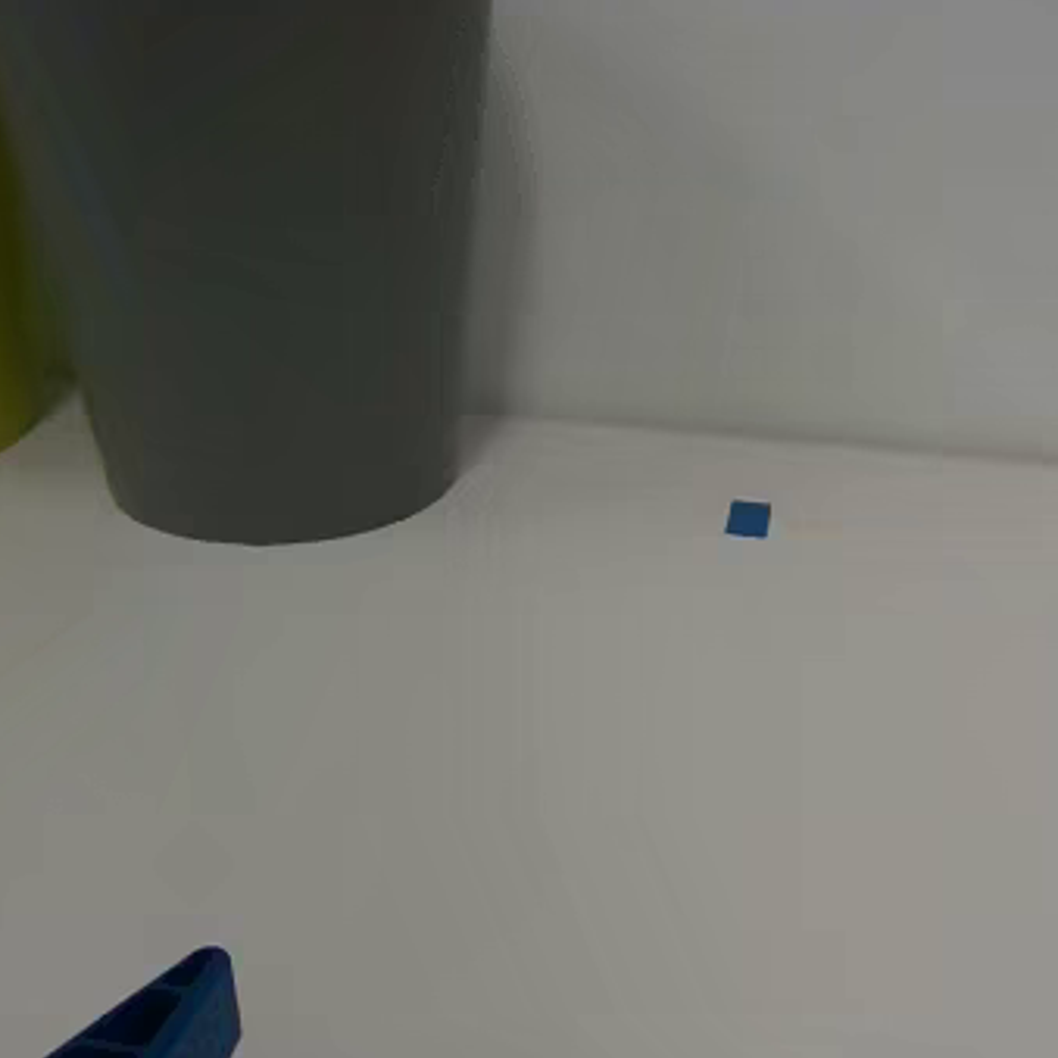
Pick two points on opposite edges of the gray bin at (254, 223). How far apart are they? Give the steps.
Real size ≈ 16.5 cm
Edges: (36, 226), (466, 252)
Apparent size = √((466 - 36)² + (252 - 226)²) = 431 px
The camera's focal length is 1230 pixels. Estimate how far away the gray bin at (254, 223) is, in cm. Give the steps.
Depth = focal length × real size / apparent size = 1230 × 16.5 / 431 = 47.1 cm
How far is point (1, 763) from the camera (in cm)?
37.5
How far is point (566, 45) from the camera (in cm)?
57.5
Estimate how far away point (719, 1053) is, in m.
0.295
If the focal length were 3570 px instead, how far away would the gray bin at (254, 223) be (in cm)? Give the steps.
Depth = focal length × real size / apparent size = 3570 × 16.5 / 431 = 136.7 cm
